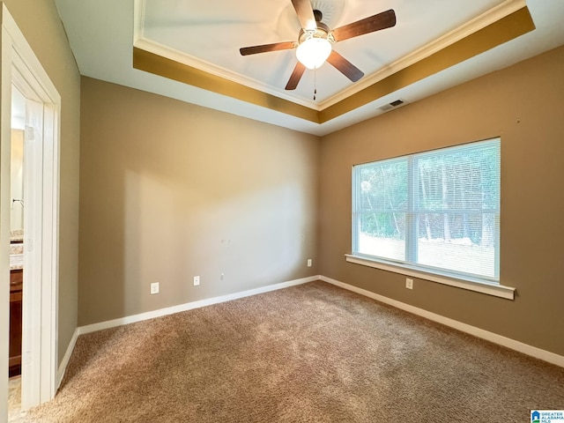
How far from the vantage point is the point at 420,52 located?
236cm

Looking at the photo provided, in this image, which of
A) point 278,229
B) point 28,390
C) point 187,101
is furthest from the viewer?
point 278,229

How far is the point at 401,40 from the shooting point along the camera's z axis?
2.22 m

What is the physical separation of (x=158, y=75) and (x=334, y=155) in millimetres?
2699

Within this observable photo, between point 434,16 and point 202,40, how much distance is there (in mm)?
2071

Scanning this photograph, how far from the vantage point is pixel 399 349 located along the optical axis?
6.86 feet

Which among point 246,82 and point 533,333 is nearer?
point 533,333

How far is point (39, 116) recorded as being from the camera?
1.46m

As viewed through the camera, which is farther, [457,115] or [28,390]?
[457,115]

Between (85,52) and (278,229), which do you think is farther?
(278,229)

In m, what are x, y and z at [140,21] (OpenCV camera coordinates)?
(-1.21, -1.62, 1.98)

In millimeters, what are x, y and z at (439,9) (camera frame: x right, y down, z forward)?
(1278, -1644, 1883)

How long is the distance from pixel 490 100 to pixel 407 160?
0.93 metres

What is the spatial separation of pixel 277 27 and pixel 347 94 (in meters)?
1.46

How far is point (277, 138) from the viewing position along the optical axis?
367 centimetres

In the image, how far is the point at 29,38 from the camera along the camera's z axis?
1164 millimetres

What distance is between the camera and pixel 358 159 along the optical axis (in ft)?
11.6

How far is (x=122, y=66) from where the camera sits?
219cm

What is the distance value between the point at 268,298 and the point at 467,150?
298 cm

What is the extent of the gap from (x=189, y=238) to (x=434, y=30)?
332 centimetres

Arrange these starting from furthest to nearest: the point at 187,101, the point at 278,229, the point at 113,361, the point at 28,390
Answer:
the point at 278,229
the point at 187,101
the point at 113,361
the point at 28,390

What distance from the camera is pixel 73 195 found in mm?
2059

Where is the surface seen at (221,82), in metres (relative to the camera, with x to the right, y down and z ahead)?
(-0.71, -1.52, 2.73)
